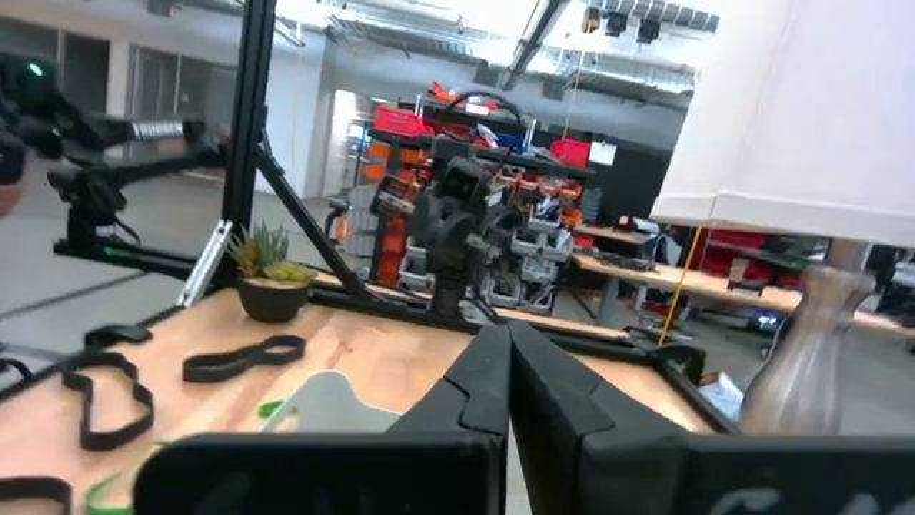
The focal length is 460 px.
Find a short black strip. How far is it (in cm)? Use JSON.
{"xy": [208, 366], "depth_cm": 49.0}
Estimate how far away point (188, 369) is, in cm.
46.0
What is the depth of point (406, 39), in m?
4.867
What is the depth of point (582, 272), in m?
2.765
